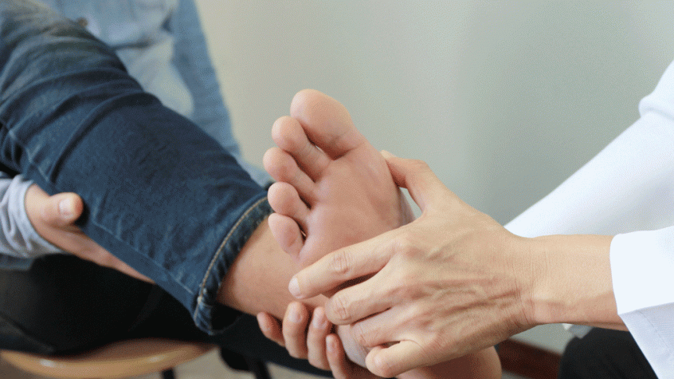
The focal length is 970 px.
<question>Now determine: the wooden stool seat or the rolled denim cuff, which is farther from the camera? Use a full sentence.</question>
<answer>Of the wooden stool seat and the rolled denim cuff, the one with the larger depth is the wooden stool seat.</answer>
